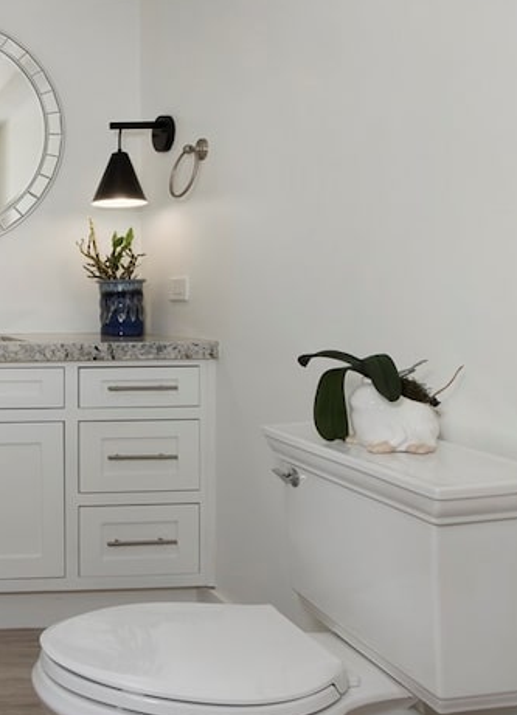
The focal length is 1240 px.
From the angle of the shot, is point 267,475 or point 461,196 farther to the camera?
point 267,475

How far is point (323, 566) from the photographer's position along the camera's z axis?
2.20 metres

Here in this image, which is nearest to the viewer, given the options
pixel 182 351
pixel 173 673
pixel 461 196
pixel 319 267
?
pixel 173 673

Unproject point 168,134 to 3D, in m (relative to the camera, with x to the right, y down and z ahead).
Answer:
(-0.30, -0.73, 4.14)

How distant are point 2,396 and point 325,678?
2071mm

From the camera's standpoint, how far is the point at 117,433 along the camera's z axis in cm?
374

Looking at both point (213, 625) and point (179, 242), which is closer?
point (213, 625)

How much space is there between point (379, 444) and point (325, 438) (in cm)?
20

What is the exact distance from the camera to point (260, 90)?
3.26 meters

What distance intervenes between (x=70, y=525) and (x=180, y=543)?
0.34 m

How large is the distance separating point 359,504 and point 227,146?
176 cm

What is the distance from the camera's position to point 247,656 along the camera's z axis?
6.20ft

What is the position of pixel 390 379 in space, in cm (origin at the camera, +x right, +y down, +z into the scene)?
(22, 4, 209)

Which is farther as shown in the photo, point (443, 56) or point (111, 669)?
point (443, 56)

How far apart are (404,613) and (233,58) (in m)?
2.05

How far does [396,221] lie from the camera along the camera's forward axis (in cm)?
240

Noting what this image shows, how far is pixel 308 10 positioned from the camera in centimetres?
291

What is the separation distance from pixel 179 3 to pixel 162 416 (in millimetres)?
1322

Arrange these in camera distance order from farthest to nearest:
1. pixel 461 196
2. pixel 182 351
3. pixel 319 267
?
pixel 182 351, pixel 319 267, pixel 461 196

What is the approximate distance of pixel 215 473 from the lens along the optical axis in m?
3.77

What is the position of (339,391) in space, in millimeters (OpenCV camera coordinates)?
(143, 62, 2220)

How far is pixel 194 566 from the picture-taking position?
3782mm

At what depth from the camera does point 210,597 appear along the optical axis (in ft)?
12.4
